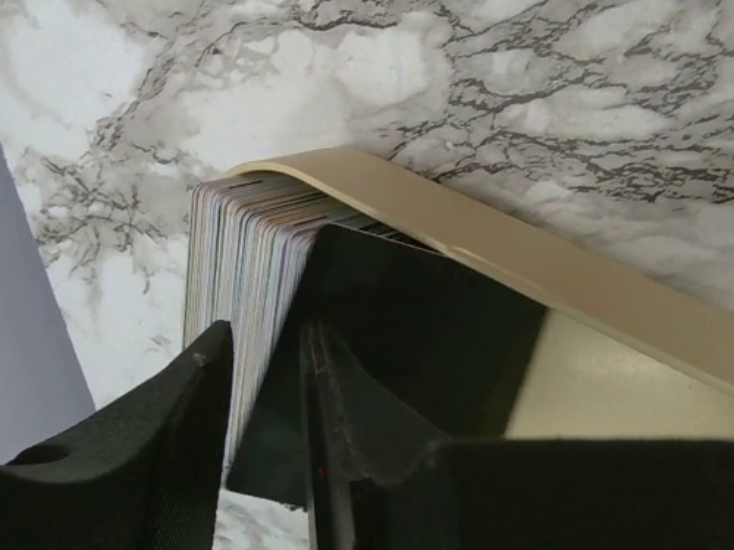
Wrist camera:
how far the point at (325, 233) from the point at (492, 345)
1: 3.2 cm
2: 1.1 cm
3: 1.9 cm
4: 5.6 cm
Answer:
4
What depth would a depth sensor at the camera report for the point at (620, 156)?
1: 16.6 cm
2: 30.0 cm
3: 54.0 cm
Answer:
1
depth of the point at (282, 415)
1: 15.6 cm
2: 4.7 cm
3: 8.6 cm
Answer:
1
